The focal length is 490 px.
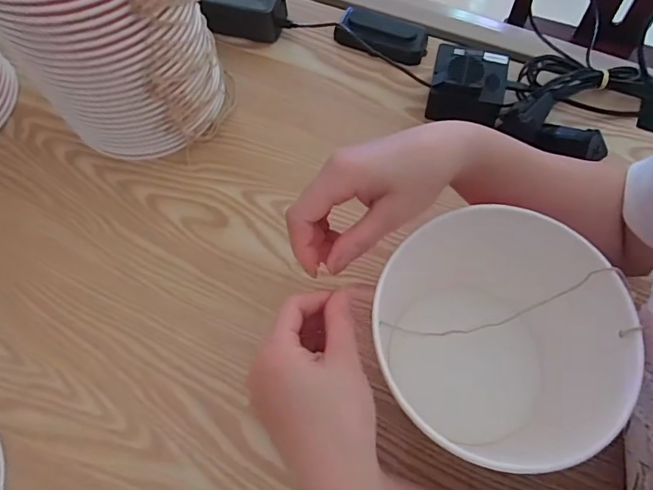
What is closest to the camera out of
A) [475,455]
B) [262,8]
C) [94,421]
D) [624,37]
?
[475,455]

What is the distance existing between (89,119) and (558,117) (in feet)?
1.61

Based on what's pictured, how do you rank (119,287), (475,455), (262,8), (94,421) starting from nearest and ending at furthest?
(475,455) < (94,421) < (119,287) < (262,8)

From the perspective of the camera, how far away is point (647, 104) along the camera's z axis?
1.683 ft

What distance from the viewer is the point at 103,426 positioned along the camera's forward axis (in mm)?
417

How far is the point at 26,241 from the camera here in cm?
47.9

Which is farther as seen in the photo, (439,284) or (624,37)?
(624,37)

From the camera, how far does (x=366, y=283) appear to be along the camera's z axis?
0.45 meters

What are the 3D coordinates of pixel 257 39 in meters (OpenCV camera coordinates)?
(-0.080, -0.244, 0.568)

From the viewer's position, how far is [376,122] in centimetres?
52.4

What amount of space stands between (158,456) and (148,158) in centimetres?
28.2

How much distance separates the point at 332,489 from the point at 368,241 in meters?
0.14

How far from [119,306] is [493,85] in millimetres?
420

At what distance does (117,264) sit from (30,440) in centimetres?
15.4

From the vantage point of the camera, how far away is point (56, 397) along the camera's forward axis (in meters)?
0.43

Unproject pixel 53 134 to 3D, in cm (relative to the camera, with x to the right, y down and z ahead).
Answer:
(-28.8, -11.8, 53.0)

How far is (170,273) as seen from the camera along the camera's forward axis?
1.527ft

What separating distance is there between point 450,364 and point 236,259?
8.51 inches

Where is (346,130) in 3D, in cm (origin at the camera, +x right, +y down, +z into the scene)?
(2.3, -12.4, 51.9)

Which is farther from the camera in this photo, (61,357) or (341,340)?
(61,357)

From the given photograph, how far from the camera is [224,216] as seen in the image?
1.601 feet

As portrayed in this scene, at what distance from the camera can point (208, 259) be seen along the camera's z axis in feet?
1.54

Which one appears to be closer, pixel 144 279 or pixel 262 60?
pixel 144 279
